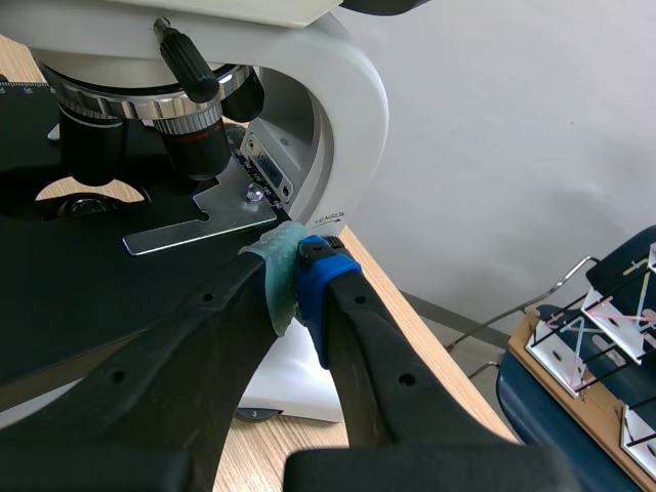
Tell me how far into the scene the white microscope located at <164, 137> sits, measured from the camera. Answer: Approximately 0.142 m.
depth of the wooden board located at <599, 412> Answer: Approximately 0.965 m.
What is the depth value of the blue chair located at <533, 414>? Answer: Approximately 0.902 m.
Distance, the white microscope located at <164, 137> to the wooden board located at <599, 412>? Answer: Approximately 1.174 m.
